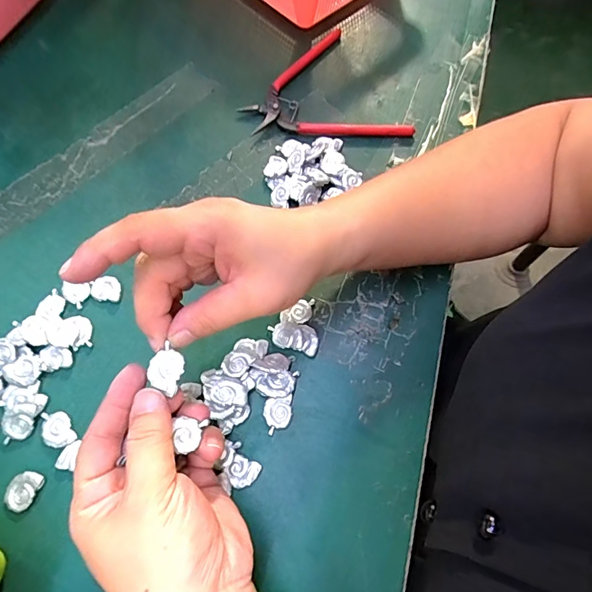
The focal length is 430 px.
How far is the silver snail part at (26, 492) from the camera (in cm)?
26.2
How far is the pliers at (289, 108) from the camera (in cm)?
38.6
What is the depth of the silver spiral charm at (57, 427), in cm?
27.5
